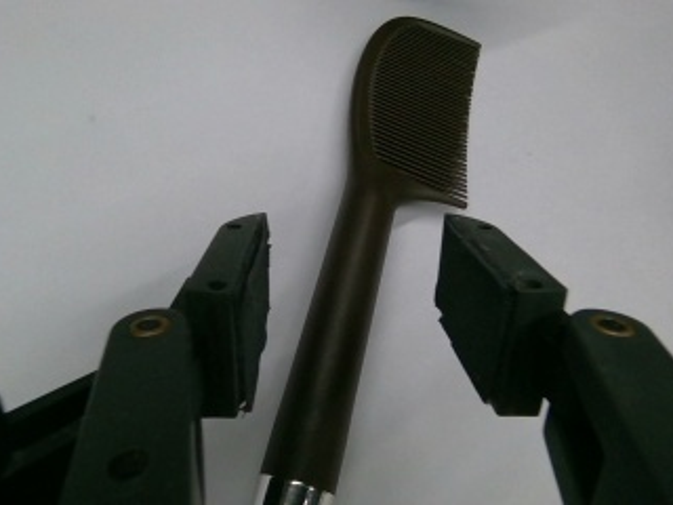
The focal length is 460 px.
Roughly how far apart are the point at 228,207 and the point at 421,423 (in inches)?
3.68

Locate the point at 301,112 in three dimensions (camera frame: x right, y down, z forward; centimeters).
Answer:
(-1.4, -5.6, 18.2)

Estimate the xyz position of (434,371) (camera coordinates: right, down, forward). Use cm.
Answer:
(3.1, 3.7, 14.5)

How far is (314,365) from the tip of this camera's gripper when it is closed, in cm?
2.7

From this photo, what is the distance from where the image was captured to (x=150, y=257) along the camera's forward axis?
142 millimetres

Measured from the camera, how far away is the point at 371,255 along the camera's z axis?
0.143 metres

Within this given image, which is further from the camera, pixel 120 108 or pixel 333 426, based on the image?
pixel 120 108

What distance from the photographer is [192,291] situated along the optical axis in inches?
2.98

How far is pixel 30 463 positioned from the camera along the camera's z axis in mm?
60

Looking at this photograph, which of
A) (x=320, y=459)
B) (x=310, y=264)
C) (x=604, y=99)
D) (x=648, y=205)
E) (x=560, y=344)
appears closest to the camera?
(x=560, y=344)

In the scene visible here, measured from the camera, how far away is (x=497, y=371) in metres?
0.082

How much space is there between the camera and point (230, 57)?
0.188 m

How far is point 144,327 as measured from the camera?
0.073m

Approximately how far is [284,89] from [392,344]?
11.1 cm

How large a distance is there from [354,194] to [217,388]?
0.090 metres

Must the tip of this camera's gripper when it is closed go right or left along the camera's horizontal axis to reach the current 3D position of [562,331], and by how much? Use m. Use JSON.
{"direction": "right", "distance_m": 0.031}

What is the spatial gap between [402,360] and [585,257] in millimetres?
89

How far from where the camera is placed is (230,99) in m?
0.178

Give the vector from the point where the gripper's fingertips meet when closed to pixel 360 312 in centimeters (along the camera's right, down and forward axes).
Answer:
(0.0, 1.0, 2.0)

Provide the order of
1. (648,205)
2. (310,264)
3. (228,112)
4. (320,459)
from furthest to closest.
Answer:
(648,205) → (228,112) → (310,264) → (320,459)

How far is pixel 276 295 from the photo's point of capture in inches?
5.72

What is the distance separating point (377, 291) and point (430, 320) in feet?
0.073

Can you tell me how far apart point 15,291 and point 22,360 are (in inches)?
0.83

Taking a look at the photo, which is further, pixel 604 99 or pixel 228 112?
pixel 604 99

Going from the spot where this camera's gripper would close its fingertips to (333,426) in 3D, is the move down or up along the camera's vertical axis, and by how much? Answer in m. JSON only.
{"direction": "down", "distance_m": 0.036}

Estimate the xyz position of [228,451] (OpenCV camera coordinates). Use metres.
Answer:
(-0.029, 0.054, 0.122)

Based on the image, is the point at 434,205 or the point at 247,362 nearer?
the point at 247,362
